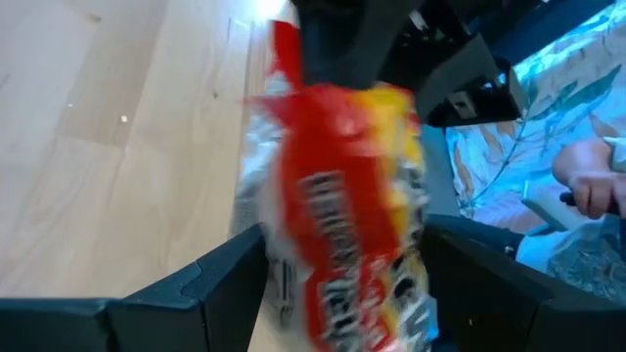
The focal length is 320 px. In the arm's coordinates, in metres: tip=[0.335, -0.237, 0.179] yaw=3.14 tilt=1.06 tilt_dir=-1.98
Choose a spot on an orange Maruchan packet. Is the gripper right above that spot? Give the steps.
Orange Maruchan packet: at (342, 196)
Spot straight below the gripper: (188, 314)
Offset right in the image ≈ -0.020 m (as if seen from straight overhead; perspective puts the point's pixel right of the landing spot)
Offset up in the image ≈ -0.002 m
Image right, in the arm's axes = (cos(yaw), sin(yaw)) = (cos(3.14), sin(3.14)) = (-1.000, 0.002)
Image up, in the arm's axes = (-sin(yaw), cos(yaw)) = (-0.002, -1.000)
Move = offset right × image right + offset up × image up = -0.020 × (-1.000, 0.002) + (-0.002) × (-0.002, -1.000) = (0.020, 0.002) m
Goal = tip + move = (0.335, -0.237) + (0.020, 0.002) = (0.355, -0.235) m
Length of the move = √(0.020² + 0.002²) = 0.02010 m
Lined up (within 0.02 m)? 0.02010 ≥ 0.02, so no
